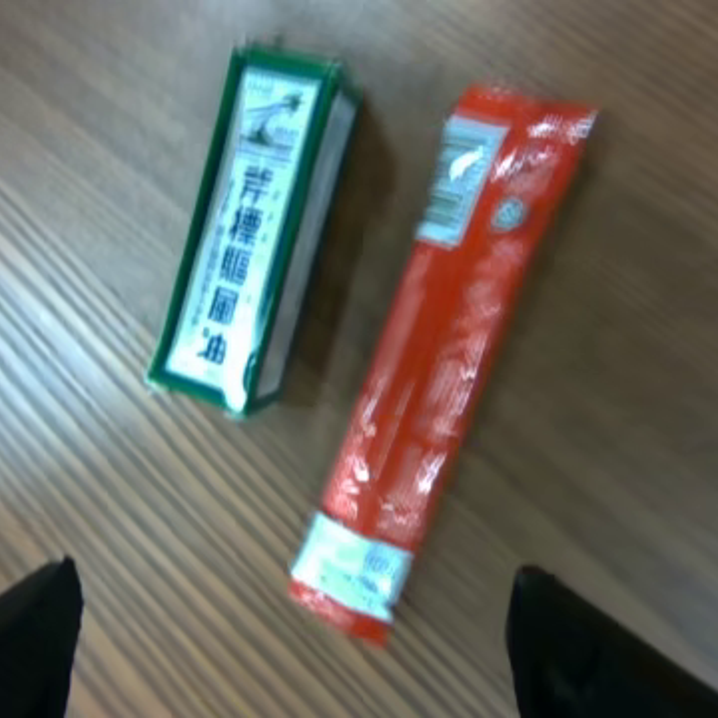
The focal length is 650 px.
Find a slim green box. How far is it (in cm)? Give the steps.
Pixel: (292, 98)
Opposite edges: (210, 401), (302, 54)
Size in pixels = √((302 - 210)² + (401 - 54)²) = 359 px
Real size ≈ 9.2 cm
Depth = focal length · real size / size in pixels = 650 · 9.2 / 359 = 16.7 cm
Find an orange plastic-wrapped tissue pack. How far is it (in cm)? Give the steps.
Pixel: (513, 136)
Opposite edges: (338, 626), (528, 97)
Size in pixels = √((528 - 338)² + (626 - 97)²) = 562 px
Real size ≈ 15.3 cm
Depth = focal length · real size / size in pixels = 650 · 15.3 / 562 = 17.7 cm
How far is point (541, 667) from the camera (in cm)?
8.1
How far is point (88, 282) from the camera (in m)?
0.221
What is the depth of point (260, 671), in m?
0.209
